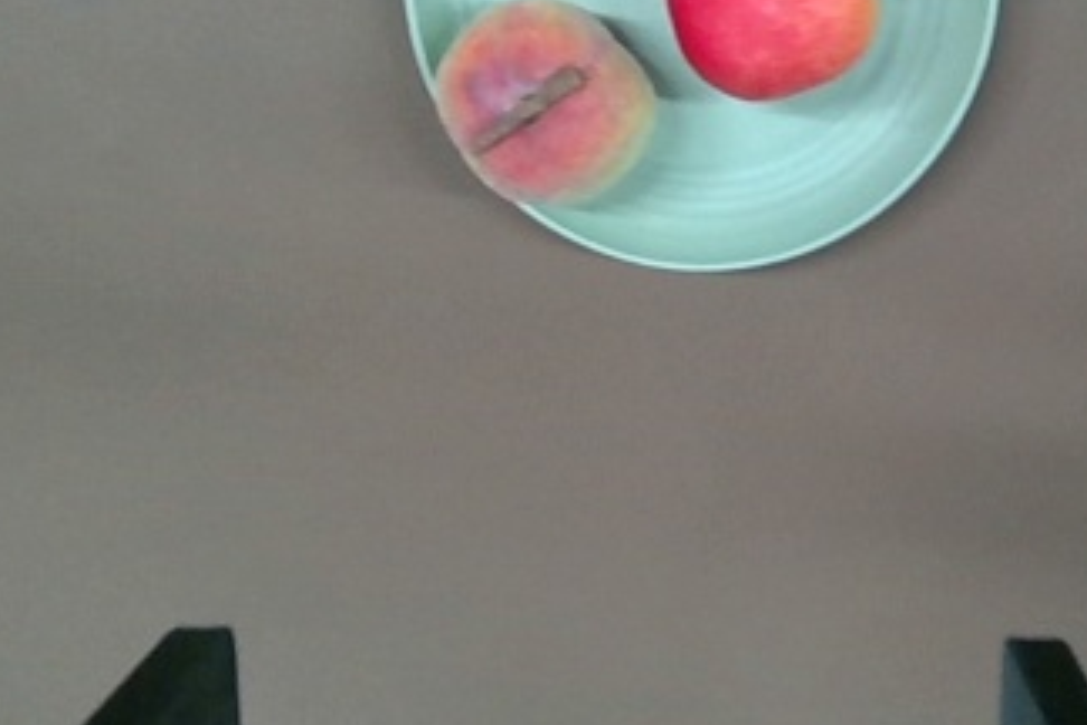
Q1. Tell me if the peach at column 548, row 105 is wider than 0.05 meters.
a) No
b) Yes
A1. b) Yes

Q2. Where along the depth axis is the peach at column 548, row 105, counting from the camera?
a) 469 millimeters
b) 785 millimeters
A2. a) 469 millimeters

